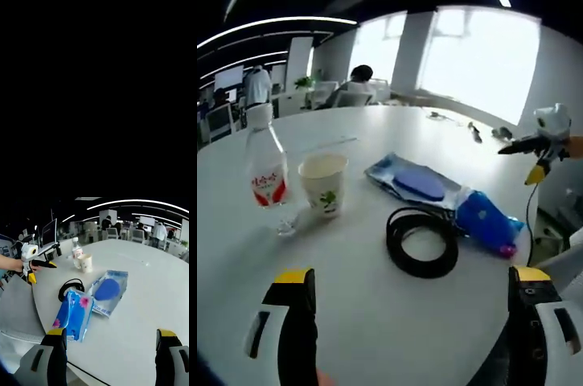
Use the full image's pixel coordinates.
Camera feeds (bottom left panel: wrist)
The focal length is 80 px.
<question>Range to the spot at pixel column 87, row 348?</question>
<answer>0.177 m</answer>
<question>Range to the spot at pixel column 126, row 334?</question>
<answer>0.185 m</answer>
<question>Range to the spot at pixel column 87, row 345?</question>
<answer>0.181 m</answer>
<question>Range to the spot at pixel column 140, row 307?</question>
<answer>0.233 m</answer>
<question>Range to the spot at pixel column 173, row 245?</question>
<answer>1.460 m</answer>
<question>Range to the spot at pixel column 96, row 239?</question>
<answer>3.970 m</answer>
